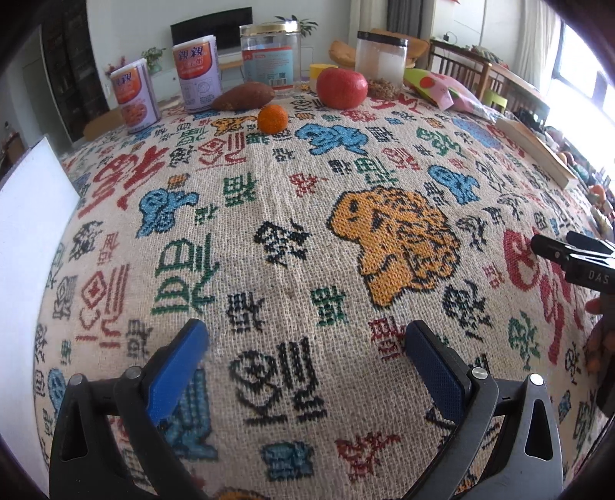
Is the big glossy red apple at (341, 87) less than 0.6 metres from the camera? Write 1 for yes and 0 for no.

1

Which has the larger distance to the camera, the spot at (417, 252) or the small round orange tangerine at (272, 119)?

the small round orange tangerine at (272, 119)

Depth reading at the spot at (346, 291)? Round it.

0.12 metres

Checking: how far is the spot at (341, 246) from my camera right now? Round it.

0.14 metres

0.31 metres — is the spot at (350, 255) closer than that to the camera? Write 1 for yes and 0 for no.

1

